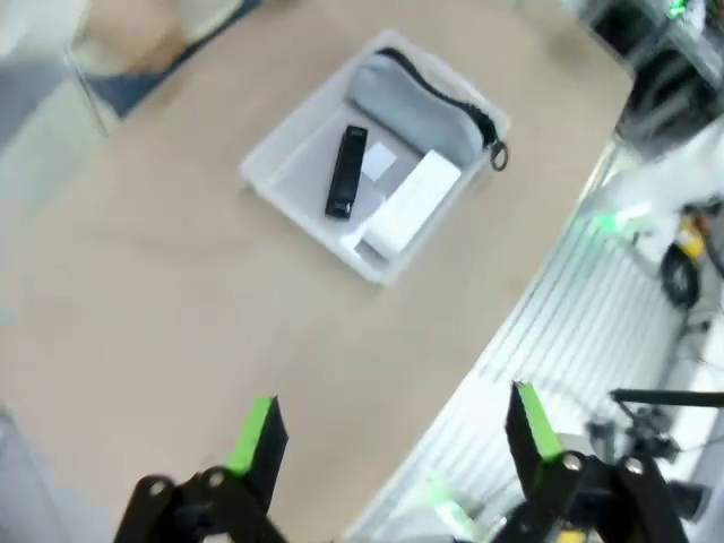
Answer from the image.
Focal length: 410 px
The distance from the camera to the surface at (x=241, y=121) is 20.2 in.
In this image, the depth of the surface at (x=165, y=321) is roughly 18.0 in.
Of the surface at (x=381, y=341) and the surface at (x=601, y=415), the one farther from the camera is the surface at (x=601, y=415).
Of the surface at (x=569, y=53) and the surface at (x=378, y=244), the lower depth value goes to the surface at (x=378, y=244).
